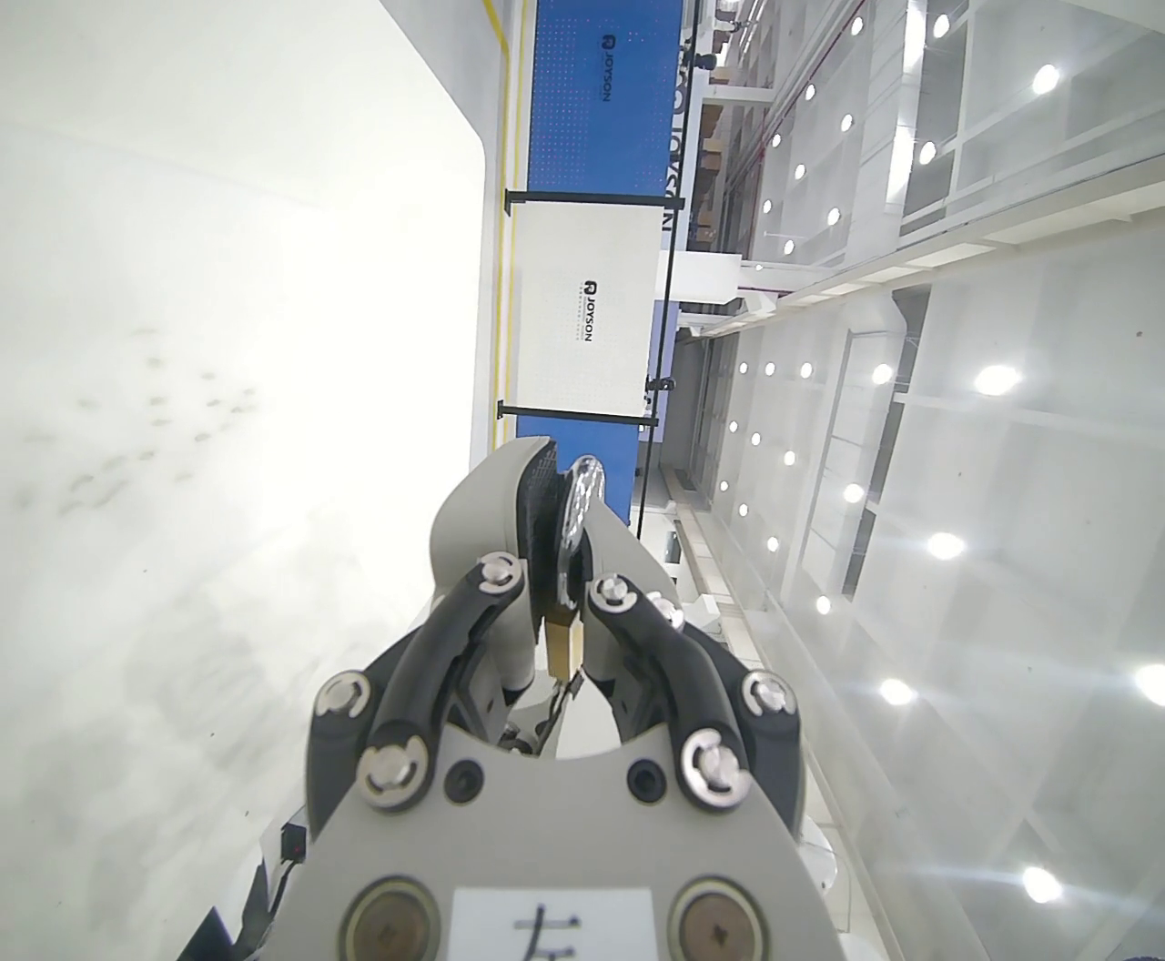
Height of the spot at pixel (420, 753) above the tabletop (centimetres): 18.4
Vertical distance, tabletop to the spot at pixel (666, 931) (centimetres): 21.9
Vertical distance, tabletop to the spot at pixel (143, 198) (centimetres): 0.0
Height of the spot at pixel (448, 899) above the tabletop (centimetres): 19.3
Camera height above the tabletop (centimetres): 20.3
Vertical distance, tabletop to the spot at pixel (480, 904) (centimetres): 19.7
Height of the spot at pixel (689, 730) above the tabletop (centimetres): 22.3
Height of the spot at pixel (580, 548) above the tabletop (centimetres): 20.2
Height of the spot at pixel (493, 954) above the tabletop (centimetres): 20.0
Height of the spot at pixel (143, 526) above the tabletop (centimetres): 0.0
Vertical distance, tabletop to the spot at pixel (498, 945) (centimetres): 20.0
